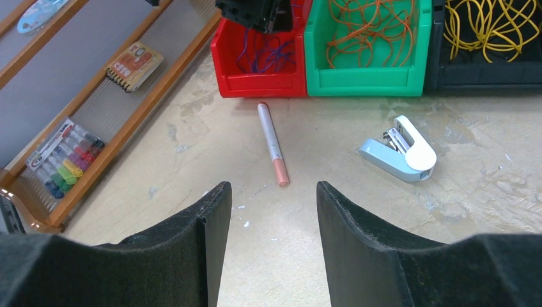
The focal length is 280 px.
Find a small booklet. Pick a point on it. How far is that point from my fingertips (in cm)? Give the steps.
Where the fingertips would meet: at (273, 186), depth: about 15.0 cm
Small booklet: at (128, 70), depth: about 47.1 cm
Ahead = object depth - fingertip depth = 47.1 - 15.0 = 32.1 cm
Right of the fingertips: about -25.0 cm
Down from the fingertips: about -16.5 cm
Total distance = sqrt(ahead^2 + right^2 + down^2) = sqrt(32.1^2 + (-25.0)^2 + (-16.5)^2) = 43.9 cm
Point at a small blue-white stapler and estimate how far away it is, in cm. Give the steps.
Location: (405, 157)
Edges: (383, 135), (420, 180)
Size in the image = sqrt((420 - 383)^2 + (180 - 135)^2) = 58 px
Physical size: about 5.7 cm
Depth = focal length * physical size / size in the image = 280 * 5.7 / 58 = 27.5 cm
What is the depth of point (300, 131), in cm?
33.9
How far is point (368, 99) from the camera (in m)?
0.327
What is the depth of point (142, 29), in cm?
53.4
